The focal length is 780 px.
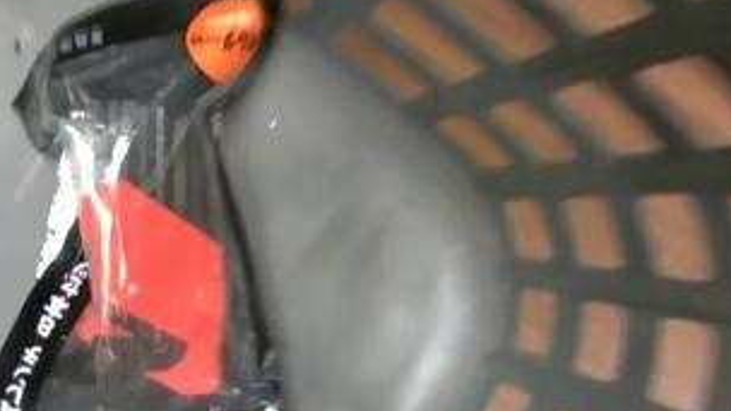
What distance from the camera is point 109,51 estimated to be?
0.580ft

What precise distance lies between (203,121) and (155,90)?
0.014 metres

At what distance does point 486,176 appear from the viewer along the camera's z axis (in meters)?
0.213

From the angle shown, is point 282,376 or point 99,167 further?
point 282,376

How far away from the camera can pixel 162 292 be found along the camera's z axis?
18.4cm

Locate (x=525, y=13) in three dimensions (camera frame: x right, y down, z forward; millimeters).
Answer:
(28, -35, 145)

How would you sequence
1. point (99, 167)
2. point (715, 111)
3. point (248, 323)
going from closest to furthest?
point (715, 111) → point (99, 167) → point (248, 323)

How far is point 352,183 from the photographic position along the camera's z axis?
0.717 ft

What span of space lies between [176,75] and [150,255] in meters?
0.043

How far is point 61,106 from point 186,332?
62 mm

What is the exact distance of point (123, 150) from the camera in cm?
17.9

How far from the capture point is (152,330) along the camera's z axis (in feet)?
0.607

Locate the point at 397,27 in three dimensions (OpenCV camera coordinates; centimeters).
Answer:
(0.7, -3.9, 17.3)

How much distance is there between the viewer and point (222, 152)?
0.202 m

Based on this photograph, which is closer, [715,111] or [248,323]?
[715,111]

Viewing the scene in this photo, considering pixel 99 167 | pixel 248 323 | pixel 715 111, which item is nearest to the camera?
pixel 715 111

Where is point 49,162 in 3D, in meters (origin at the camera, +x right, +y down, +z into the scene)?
(-0.079, -0.011, 0.189)

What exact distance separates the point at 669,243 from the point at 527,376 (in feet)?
0.189

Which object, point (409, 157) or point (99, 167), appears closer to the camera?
point (99, 167)

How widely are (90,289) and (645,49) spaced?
0.129 metres

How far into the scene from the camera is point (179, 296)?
186 mm

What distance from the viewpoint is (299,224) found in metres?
0.214

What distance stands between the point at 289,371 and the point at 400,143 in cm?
7.0
